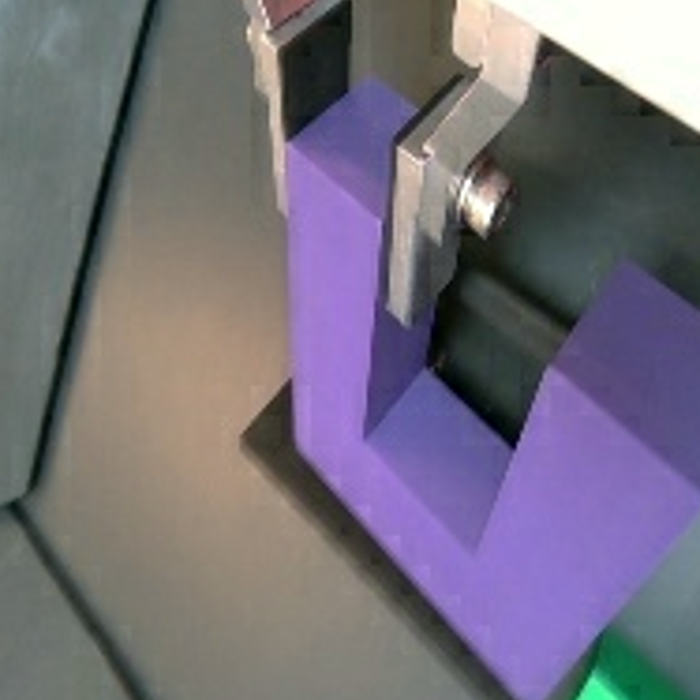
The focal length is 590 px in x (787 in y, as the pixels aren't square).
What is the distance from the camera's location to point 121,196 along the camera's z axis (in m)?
0.303

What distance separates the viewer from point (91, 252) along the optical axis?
1.037 ft

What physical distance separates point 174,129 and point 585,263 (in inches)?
7.71

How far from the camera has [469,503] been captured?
16.8cm

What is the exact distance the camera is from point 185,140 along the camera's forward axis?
0.280 metres

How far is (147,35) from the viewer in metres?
0.291

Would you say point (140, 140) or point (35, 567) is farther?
point (35, 567)

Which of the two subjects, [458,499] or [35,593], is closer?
[458,499]

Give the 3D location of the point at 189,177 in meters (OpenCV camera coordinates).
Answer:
(-0.078, -0.063, 0.280)

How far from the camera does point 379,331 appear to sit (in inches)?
5.94

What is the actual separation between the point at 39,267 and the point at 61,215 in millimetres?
26

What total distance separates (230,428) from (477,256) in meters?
0.129

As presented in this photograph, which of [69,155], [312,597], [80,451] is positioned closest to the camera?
[312,597]

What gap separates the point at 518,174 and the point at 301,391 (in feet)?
0.309

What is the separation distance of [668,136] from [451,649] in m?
0.138

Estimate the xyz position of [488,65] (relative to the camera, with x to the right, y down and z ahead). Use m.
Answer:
(0.025, -0.039, 0.107)

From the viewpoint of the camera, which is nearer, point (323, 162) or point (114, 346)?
point (323, 162)

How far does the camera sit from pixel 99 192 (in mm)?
312

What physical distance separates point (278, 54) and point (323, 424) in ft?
0.305

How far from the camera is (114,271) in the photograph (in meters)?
0.308

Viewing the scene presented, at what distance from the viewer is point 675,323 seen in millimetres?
114

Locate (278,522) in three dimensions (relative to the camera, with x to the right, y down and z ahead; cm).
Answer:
(-3.2, 5.8, 25.9)

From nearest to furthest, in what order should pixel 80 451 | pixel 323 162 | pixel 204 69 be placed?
pixel 323 162 < pixel 204 69 < pixel 80 451
